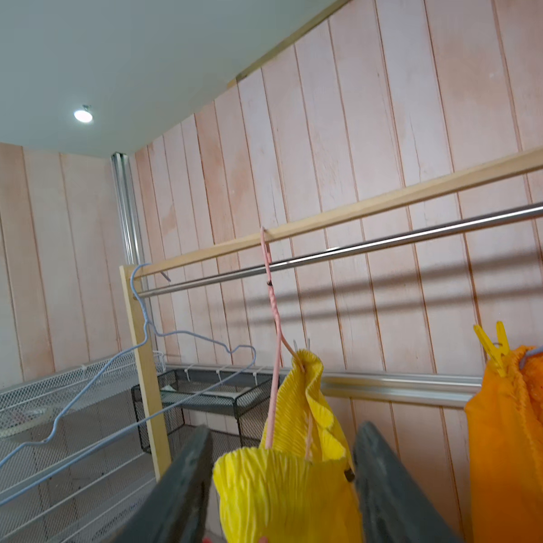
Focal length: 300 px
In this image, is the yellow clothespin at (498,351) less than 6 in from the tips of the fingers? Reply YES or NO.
NO

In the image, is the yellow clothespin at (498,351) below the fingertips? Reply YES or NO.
NO

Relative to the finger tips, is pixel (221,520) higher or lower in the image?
lower

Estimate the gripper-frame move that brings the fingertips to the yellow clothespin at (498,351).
8.9 in right, 5.2 in down, 7.6 in forward

